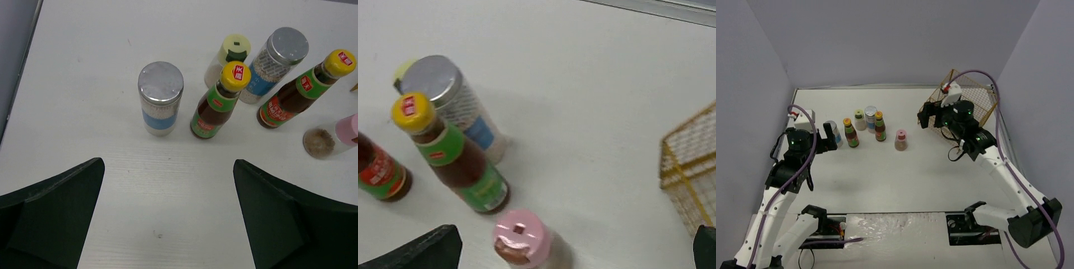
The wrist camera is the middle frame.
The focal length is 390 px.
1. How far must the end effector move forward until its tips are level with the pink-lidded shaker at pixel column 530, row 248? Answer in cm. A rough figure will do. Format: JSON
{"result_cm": 9}
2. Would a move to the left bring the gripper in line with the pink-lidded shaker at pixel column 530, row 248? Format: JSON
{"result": true}
